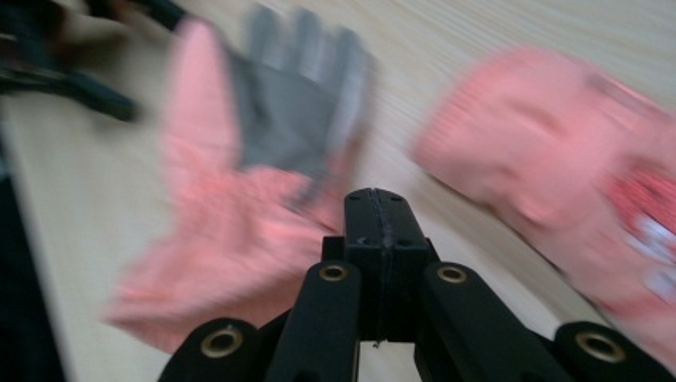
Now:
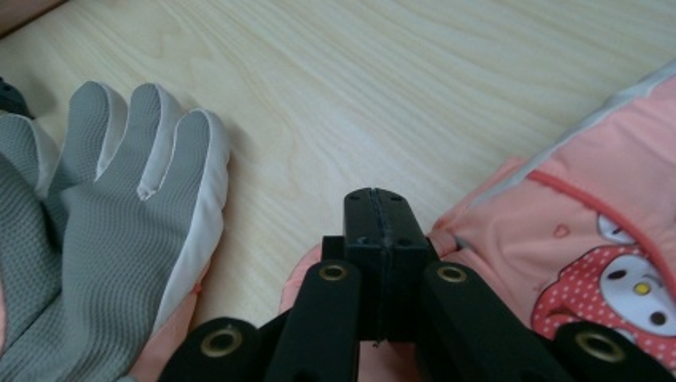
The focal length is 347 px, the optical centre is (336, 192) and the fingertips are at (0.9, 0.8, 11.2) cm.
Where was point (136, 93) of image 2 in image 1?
[288, 12]
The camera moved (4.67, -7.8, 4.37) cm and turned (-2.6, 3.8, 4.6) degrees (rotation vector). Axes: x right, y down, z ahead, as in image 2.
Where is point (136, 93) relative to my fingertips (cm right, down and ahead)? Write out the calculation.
In image 1: (288, 12)
Lens distortion: small
Without the rotation = (288, 12) rotated by (2.6, -3.8, -4.6) degrees = (247, -5)
Shift in x = 247 - 136 = 111 px
Pixels from centre = 247 - 336 = -89 px
Depth = (focal length * move right - pixels from centre * move ahead) / shift = (347 * 4.67 - (-89) * 4.37) / 111 = (1620.49 - (-388.93)) / 111 = 2009.42 / 111 = 18.1 cm
Right of the camera = (x - centre x) * depth / focal length = (136 - 336) * 18.1 / 347 = -10.4 cm
Down from the camera = (y - centre y) * depth / focal length = (93 - 192) * 18.1 / 347 = -5.2 cm
From the fingertips = (right, down, depth) - fingertips = (-10.4, -5.2, 18.1) - (0.9, 0.8, 11.2) = (-11.3, -6.0, 6.9) cm
Between the fingers? no
